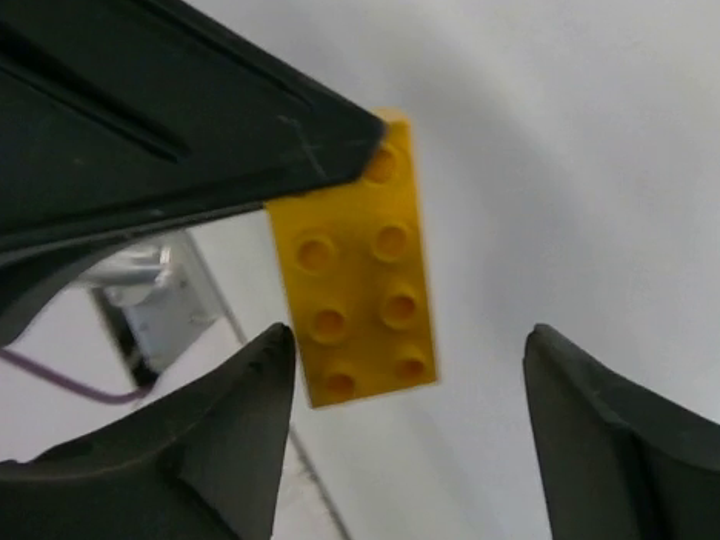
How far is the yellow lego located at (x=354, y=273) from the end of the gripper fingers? 2.8 centimetres
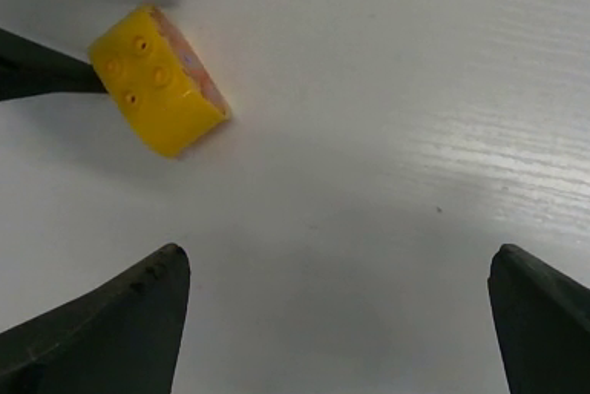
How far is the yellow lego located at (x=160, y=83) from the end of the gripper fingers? 13.5 centimetres
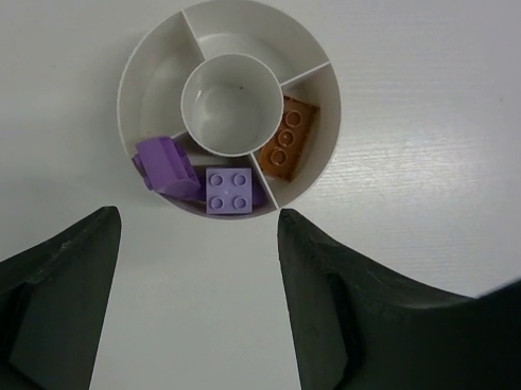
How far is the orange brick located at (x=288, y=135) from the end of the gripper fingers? 18.8 centimetres
